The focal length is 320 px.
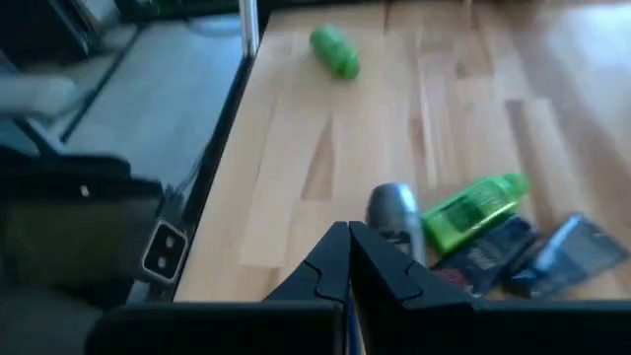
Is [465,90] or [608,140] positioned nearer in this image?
[608,140]

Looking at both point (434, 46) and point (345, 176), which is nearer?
point (345, 176)

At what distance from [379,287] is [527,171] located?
29.6 centimetres

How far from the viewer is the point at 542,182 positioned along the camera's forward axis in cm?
29.1

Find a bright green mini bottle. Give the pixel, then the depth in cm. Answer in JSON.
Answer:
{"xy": [471, 209], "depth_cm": 26.2}

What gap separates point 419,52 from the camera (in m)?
0.413

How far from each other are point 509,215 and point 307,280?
0.252 meters

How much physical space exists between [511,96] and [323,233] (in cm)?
25.9

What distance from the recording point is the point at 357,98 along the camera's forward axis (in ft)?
1.264

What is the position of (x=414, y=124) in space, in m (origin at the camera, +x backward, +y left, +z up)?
(-0.350, -0.102, 0.057)

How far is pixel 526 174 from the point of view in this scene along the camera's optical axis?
0.298 metres

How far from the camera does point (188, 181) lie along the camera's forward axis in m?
0.339

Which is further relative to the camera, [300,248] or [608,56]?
[608,56]

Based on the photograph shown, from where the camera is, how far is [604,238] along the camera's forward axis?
25.2 cm

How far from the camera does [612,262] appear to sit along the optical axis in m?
0.241

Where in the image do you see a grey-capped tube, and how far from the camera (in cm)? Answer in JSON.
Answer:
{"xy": [395, 213], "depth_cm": 25.1}

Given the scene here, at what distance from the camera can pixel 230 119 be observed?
396 mm

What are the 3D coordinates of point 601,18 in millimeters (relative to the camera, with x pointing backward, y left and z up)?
(-398, -353, 200)

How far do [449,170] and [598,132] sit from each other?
0.153m
